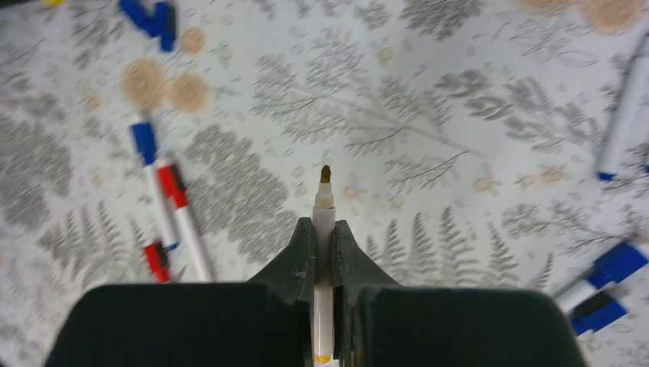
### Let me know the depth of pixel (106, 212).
The camera is 28.7 cm from pixel (106, 212).

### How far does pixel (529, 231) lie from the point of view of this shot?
The depth is 21.6 cm.

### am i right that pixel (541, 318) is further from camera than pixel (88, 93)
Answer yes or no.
No.

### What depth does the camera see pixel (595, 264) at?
20.8 cm or so.

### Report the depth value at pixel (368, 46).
About 22.2 cm from the camera.

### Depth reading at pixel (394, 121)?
I'd estimate 22.5 cm.

